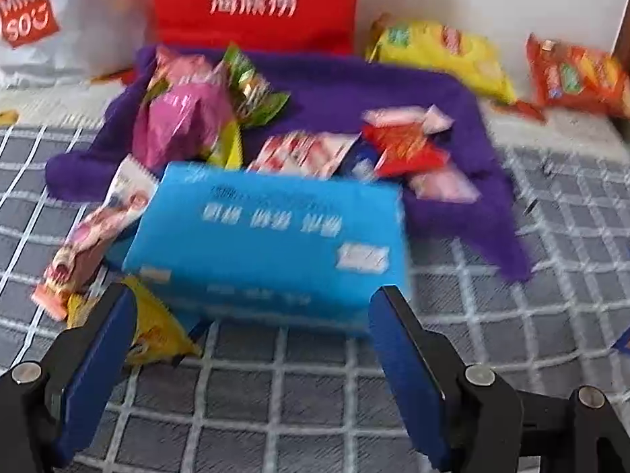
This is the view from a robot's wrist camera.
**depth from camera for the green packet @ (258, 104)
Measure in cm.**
37.5 centimetres.

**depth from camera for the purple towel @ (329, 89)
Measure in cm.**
42.9 centimetres.

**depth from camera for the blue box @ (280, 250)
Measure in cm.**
22.1 centimetres.

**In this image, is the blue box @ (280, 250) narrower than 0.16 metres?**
Yes.

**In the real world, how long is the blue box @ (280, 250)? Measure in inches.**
6.0 inches.

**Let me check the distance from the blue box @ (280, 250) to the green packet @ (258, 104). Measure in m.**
0.189 metres.

